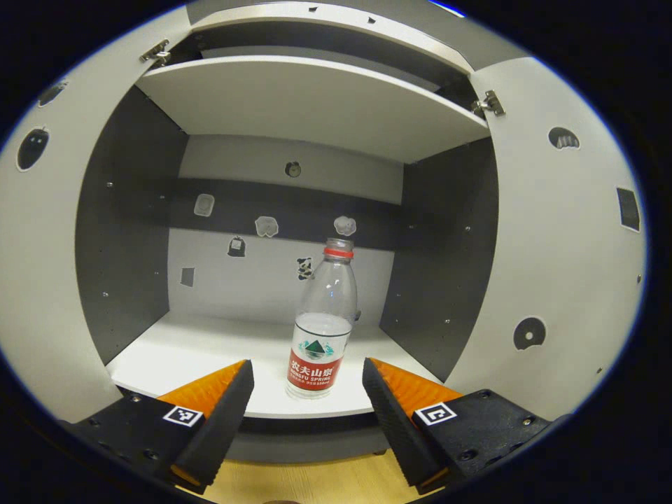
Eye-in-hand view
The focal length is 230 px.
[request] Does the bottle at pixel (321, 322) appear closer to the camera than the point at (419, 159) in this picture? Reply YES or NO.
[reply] YES.
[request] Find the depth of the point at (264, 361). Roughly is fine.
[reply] 31cm.
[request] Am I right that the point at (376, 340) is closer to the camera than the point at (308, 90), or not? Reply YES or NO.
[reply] NO.
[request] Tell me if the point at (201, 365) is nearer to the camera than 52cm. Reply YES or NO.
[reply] YES.
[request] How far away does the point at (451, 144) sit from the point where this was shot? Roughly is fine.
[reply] 32cm.
